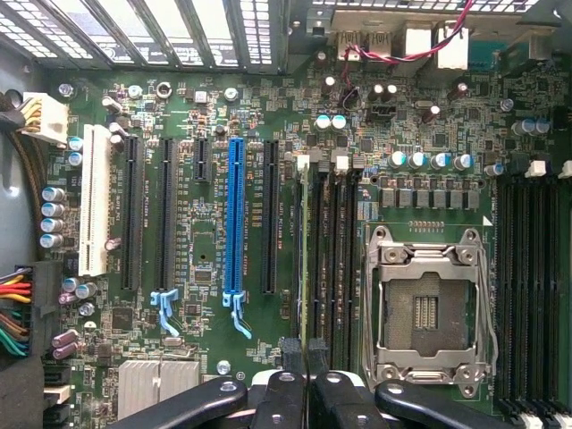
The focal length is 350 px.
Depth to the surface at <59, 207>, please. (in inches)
8.1

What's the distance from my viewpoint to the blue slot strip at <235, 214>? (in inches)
8.2

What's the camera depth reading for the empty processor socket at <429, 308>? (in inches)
8.3

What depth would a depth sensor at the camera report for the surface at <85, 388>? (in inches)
8.2

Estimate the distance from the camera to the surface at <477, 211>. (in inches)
8.5

